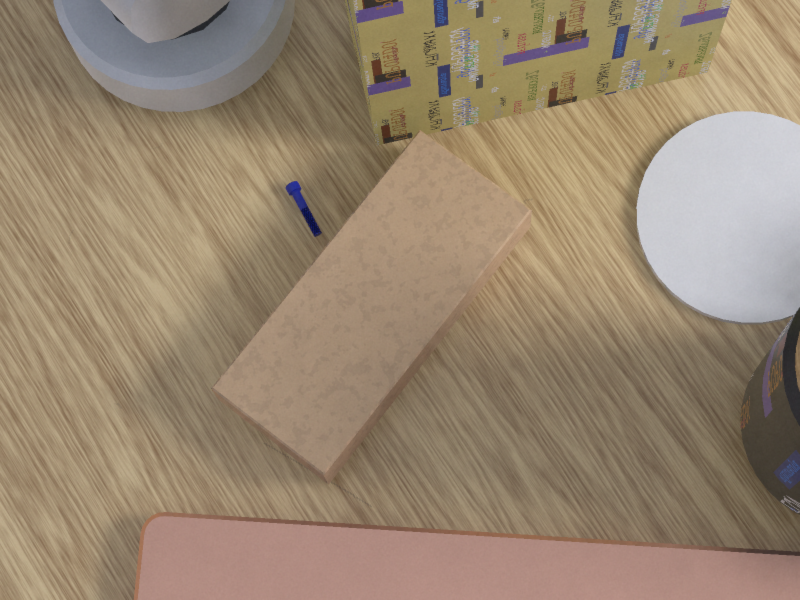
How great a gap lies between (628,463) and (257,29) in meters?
0.24

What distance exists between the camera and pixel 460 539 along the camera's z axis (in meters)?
0.74

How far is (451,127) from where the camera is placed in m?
0.79

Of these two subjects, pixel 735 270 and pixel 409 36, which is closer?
pixel 409 36

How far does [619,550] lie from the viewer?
734 millimetres

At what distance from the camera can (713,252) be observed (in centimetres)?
77.2

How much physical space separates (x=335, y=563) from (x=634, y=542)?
0.12 m

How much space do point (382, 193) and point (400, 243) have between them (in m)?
0.02

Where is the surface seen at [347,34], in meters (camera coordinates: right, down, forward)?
(-0.024, -0.119, 0.808)

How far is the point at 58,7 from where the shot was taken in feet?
2.56

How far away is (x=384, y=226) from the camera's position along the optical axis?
0.76 meters

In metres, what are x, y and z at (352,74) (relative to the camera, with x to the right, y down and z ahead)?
(-0.021, -0.100, 0.803)

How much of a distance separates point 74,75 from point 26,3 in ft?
0.14

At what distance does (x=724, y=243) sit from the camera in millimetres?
773

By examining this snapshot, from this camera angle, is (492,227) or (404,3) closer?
(404,3)

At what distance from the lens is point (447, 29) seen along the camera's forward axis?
0.69 m

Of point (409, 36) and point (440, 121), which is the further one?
point (440, 121)
